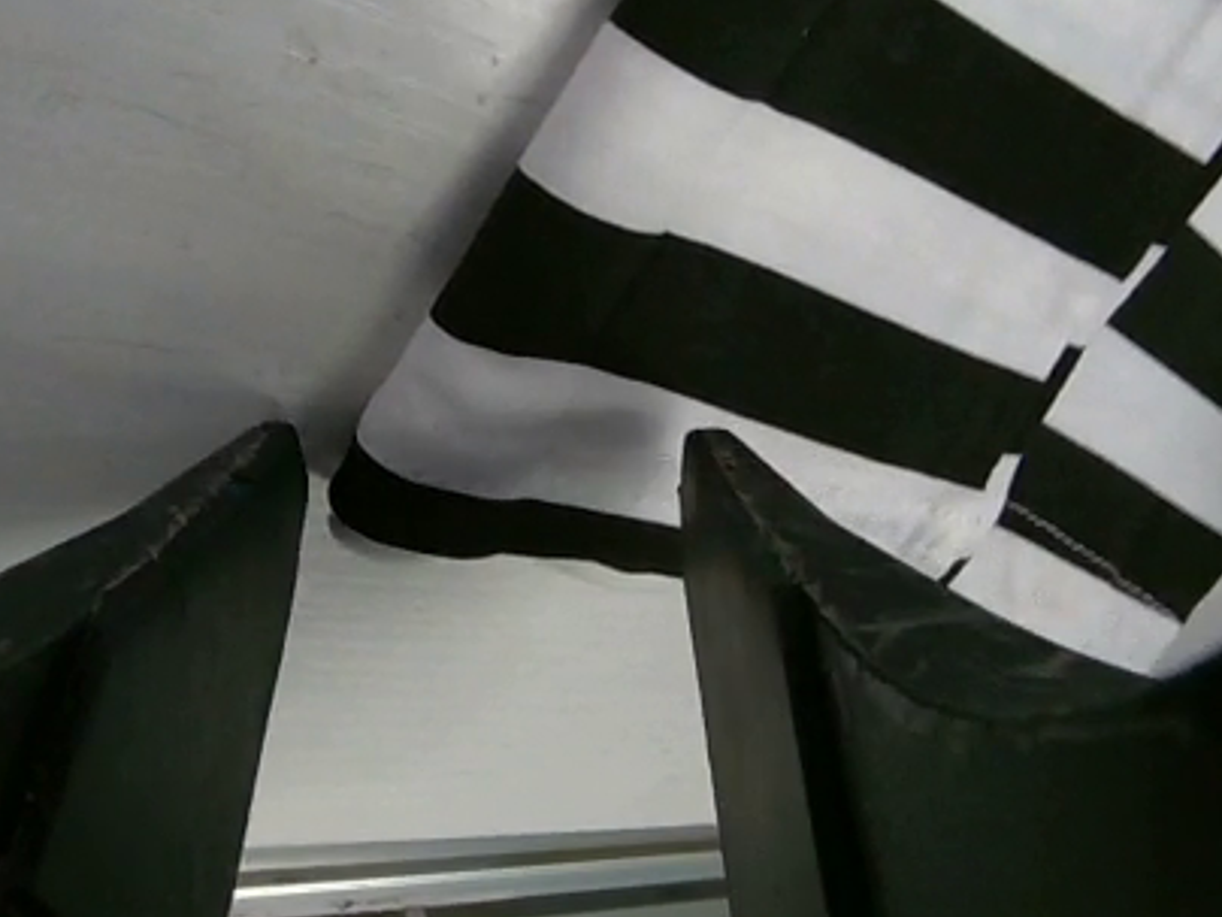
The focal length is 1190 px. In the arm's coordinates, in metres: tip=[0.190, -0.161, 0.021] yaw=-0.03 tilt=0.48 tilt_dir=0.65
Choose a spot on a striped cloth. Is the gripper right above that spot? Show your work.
Striped cloth: at (1029, 155)
Where the gripper would land: (464, 417)
Error right in the picture ≈ 0.079 m
Error up in the picture ≈ 0.026 m
Picture right, in the arm's axes = (cos(yaw), sin(yaw)) = (cos(-0.03), sin(-0.03)) = (1.000, -0.030)
Picture up, in the arm's axes = (-sin(yaw), cos(yaw)) = (0.030, 1.000)
Move = error right * picture right + error up * picture up = 0.079 * (1.000, -0.030) + 0.026 * (0.030, 1.000) = (0.080, 0.024) m
Target = tip + move = (0.190, -0.161) + (0.080, 0.024) = (0.270, -0.137) m
Distance to move = sqrt(0.080^2 + 0.024^2) = 0.084 m
Lined up (within 0.02 m)? 0.084 >= 0.02, so no
